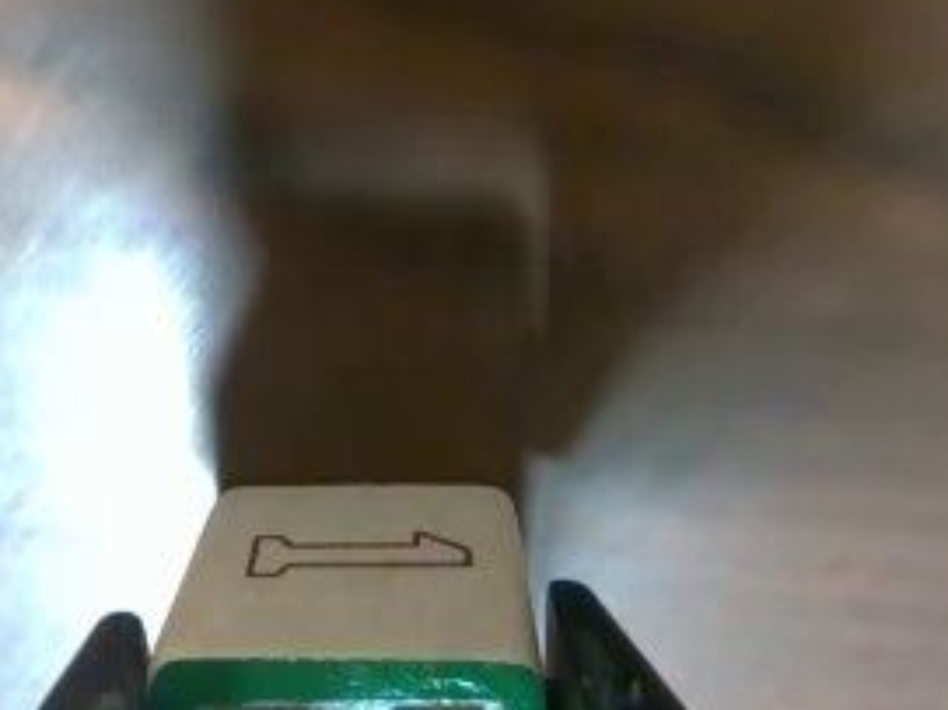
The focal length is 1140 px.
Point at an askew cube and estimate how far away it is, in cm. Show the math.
Position in the image: (344, 701)
Edge pixels: (152, 701), (543, 701)
Apparent size = 543 - 152 = 391 px
Actual size ~ 2.9 cm
Distance from the camera = focal length * actual size / apparent size = 1140 * 2.9 / 391 = 8.5 cm
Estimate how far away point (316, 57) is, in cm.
9.5
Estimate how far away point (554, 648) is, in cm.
8.4
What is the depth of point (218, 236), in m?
0.102
